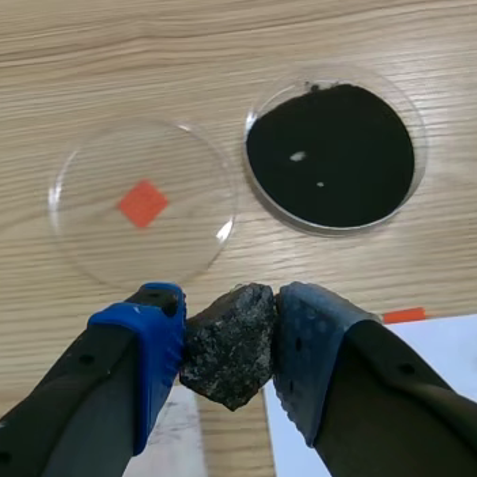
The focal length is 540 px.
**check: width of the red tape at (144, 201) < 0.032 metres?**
Yes.

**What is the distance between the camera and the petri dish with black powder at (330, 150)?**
It's 0.26 metres away.

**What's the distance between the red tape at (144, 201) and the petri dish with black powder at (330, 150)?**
They're about 0.10 metres apart.

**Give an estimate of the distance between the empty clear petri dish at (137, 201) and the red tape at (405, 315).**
0.14 metres or so.

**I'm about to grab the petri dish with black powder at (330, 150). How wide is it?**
I'd put it at 0.09 metres.

